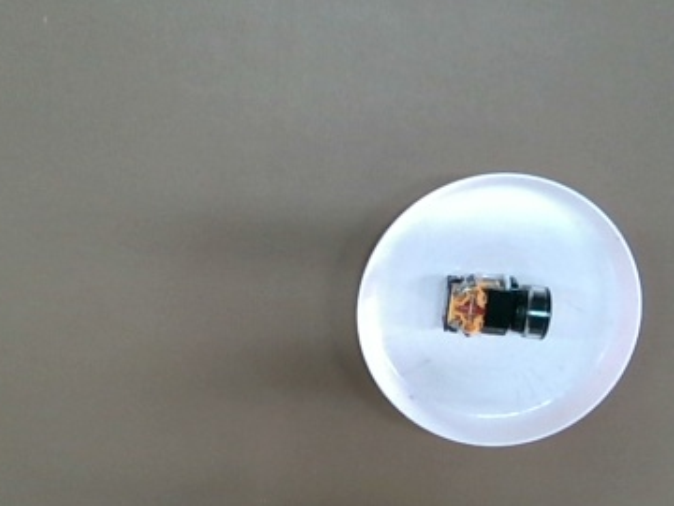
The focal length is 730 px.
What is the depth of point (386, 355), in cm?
49.0
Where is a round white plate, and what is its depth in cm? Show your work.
Pixel: (483, 388)
Edges: (358, 310), (641, 310)
Size in the image = 641 - 358 = 283 px
Physical size ≈ 18.4 cm
Distance = focal length × physical size / size in the image = 730 × 18.4 / 283 = 47.5 cm
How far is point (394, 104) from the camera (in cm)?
45.9
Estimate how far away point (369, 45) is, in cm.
45.2
